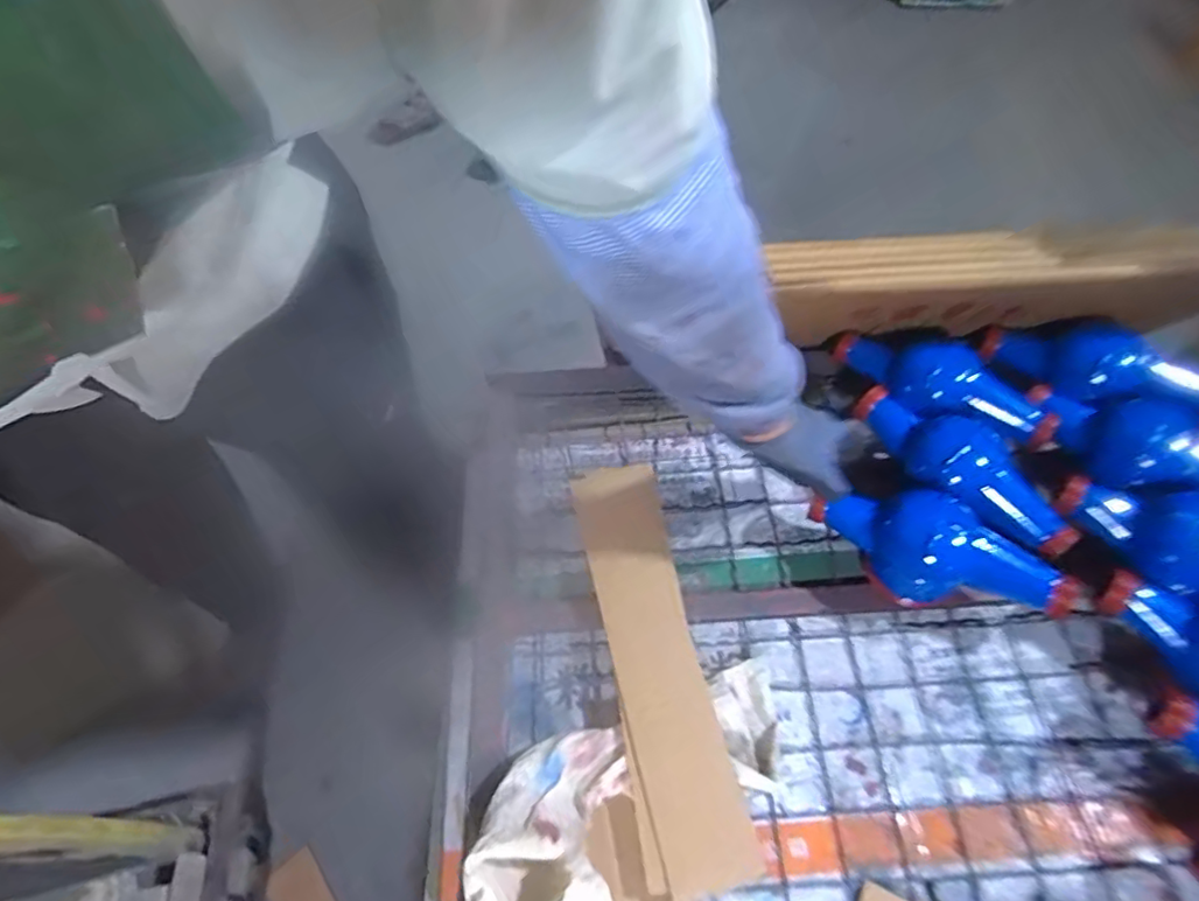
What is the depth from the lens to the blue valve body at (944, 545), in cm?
58.4
